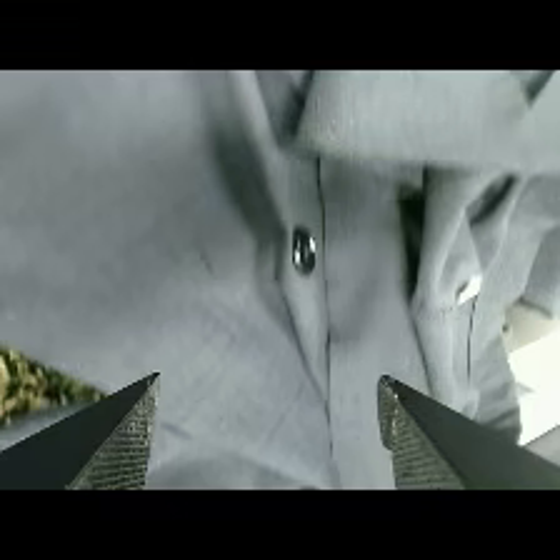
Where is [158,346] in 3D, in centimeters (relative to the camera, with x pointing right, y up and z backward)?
(-4.5, -2.5, -26.3)

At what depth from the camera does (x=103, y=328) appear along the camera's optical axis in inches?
9.75

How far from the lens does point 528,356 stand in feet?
1.53

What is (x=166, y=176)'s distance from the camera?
23.9 centimetres

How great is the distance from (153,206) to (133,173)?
0.61 inches

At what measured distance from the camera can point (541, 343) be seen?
0.47 metres

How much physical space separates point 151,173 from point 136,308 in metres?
0.06

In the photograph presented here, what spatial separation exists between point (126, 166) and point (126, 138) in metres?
0.01

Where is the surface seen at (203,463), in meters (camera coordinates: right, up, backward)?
(-0.029, -0.087, -0.302)

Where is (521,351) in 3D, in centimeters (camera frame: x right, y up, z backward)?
(19.8, -4.7, -45.7)

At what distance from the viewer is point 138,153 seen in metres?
0.23

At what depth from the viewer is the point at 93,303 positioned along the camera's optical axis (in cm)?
24.2

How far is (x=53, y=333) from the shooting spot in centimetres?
23.8

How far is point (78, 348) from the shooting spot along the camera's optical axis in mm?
245

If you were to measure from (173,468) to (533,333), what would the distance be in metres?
0.30

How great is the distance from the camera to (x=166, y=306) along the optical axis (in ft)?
0.85

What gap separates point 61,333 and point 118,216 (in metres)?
0.05
